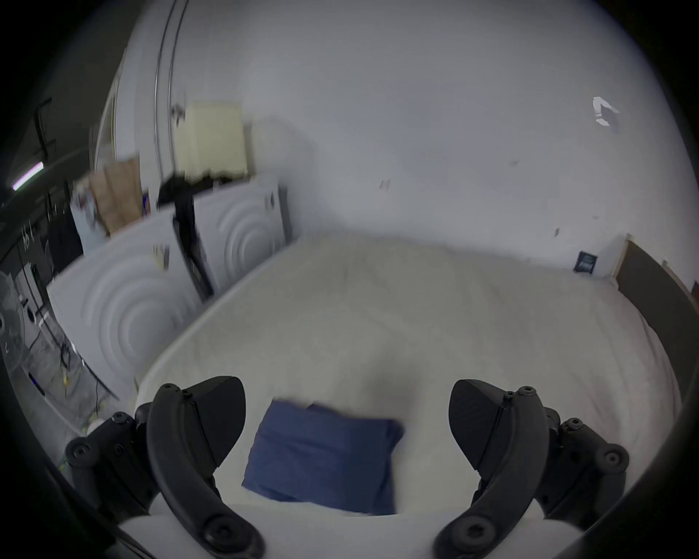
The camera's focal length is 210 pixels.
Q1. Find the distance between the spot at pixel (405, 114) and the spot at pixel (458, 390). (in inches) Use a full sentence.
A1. As the crow flies, the spot at pixel (405, 114) to the spot at pixel (458, 390) is 43.5in.

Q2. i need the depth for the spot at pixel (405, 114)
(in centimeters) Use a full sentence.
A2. Relative to the camera, the spot at pixel (405, 114) sits at a depth of 75.7cm.

